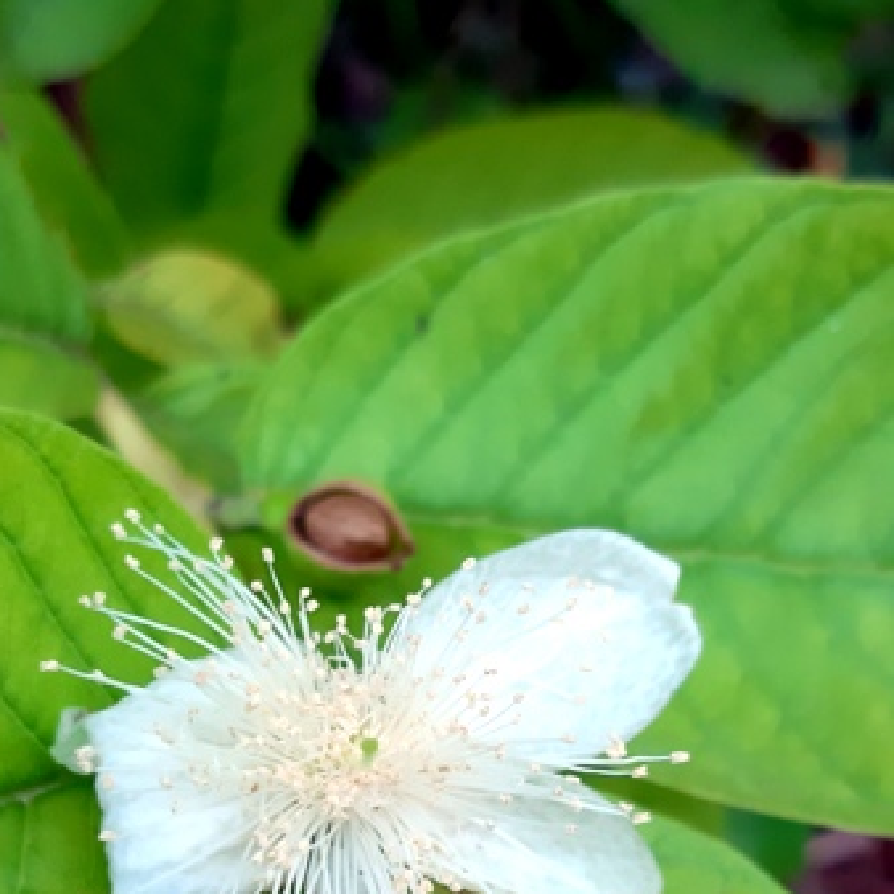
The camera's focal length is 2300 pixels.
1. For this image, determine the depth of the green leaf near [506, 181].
It's roughly 19.8 cm from the lens.
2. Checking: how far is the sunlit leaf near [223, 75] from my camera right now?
Close to 20.7 cm.
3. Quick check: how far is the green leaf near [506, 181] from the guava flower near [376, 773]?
My estimate is 8.2 cm.
